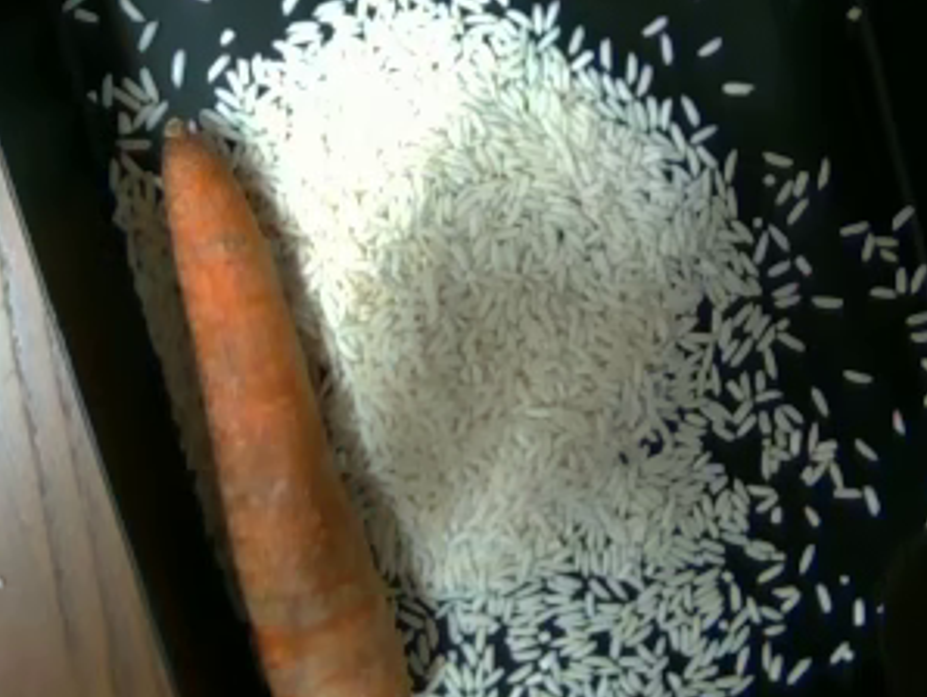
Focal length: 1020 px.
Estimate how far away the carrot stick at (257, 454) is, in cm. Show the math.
Physical size ≈ 2.0 cm
Endpoints: (218, 467), (322, 434)
Apparent size = √((322 - 218)² + (467 - 434)²) = 109 px
Depth = focal length · physical size / apparent size = 1020 · 2.0 / 109 = 18.7 cm
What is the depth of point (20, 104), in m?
0.180
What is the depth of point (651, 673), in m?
0.224
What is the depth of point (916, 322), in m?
0.226
